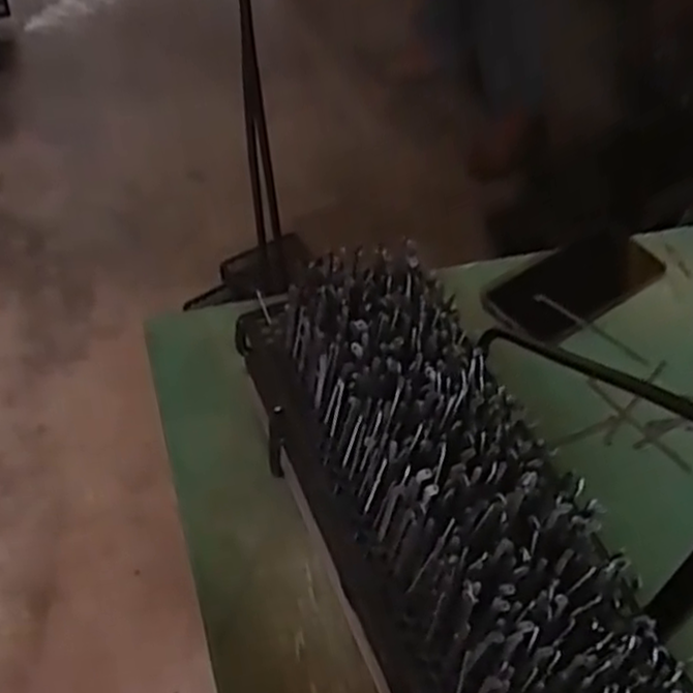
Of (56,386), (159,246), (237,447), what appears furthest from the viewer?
(159,246)

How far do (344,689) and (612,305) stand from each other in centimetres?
42.5

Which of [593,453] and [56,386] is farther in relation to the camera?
[56,386]

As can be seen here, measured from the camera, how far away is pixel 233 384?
0.601 m

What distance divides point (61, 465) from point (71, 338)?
0.262 metres

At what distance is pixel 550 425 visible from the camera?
620 mm

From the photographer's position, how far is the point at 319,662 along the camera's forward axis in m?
0.467

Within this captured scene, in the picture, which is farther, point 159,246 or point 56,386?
point 159,246

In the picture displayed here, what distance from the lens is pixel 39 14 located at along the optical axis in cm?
238.1

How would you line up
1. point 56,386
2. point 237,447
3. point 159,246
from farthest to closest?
point 159,246 → point 56,386 → point 237,447

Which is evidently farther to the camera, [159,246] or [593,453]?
[159,246]

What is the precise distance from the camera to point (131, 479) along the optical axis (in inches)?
49.47

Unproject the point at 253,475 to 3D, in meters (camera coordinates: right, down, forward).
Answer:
(-0.068, 0.096, 0.556)

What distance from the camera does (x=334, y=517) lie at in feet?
1.542

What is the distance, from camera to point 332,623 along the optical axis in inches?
19.09

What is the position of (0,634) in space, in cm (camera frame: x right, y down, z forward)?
(-52.1, 43.1, 108.6)

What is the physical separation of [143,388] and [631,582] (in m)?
1.164

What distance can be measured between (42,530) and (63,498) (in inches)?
3.71

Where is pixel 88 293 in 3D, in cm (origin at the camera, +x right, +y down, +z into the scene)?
(-53.3, -9.2, 164.6)

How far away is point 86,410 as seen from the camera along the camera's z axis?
1.393m

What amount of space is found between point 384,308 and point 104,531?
2.753 feet

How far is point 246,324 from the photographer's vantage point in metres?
0.572

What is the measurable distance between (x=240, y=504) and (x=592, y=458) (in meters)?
0.275
